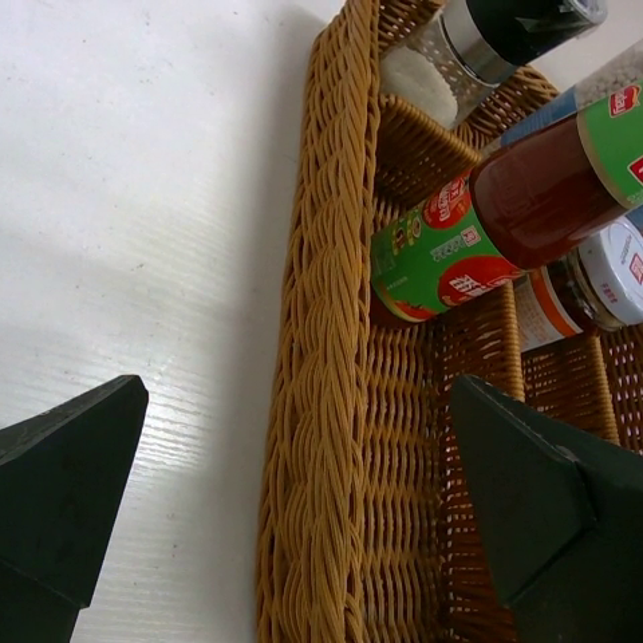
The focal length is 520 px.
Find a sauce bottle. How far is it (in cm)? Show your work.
Location: (552, 188)
Opposite edges: (540, 131), (592, 234)
Span in the image = sqrt((592 - 540)**2 + (234 - 131)**2) = 115 px
Real span ~ 4.4 cm
Depth = focal length * real span / span in the image = 520 * 4.4 / 115 = 19.9 cm
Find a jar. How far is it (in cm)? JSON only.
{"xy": [606, 287], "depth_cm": 25.0}
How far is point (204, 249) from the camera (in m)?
0.240
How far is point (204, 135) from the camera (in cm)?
26.0
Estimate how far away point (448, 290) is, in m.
0.239
